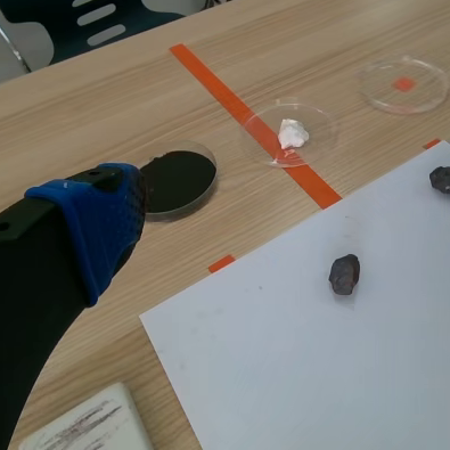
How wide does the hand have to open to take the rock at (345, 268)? I'd say 2.0 centimeters.
